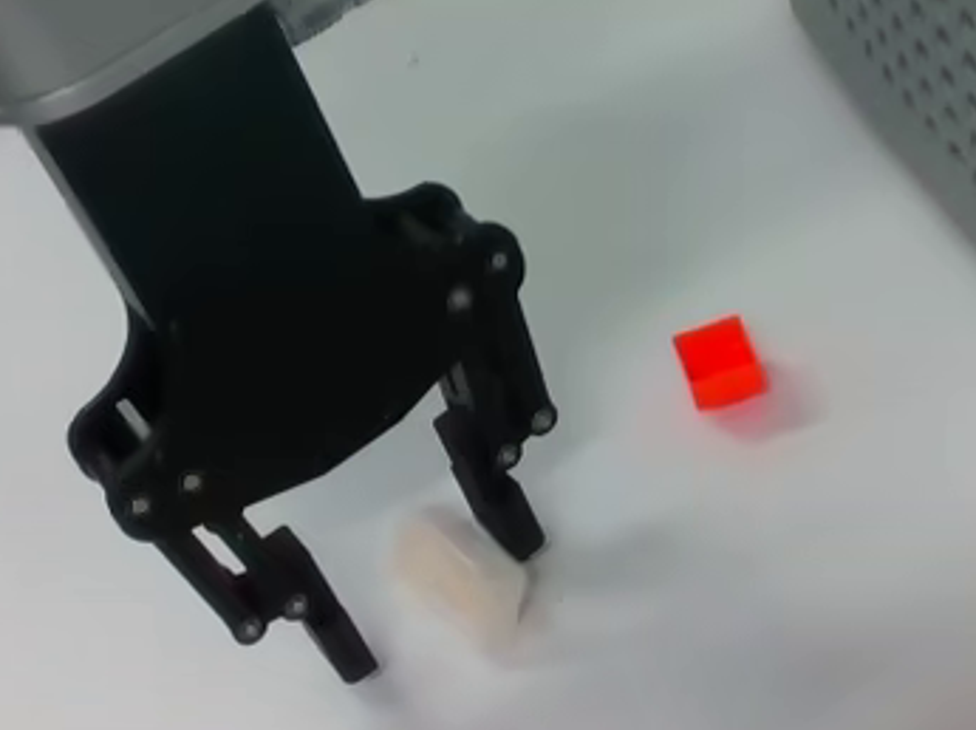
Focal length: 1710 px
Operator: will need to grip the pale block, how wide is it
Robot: 20mm
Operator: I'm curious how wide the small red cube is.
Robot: 16mm
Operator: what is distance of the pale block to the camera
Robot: 366mm
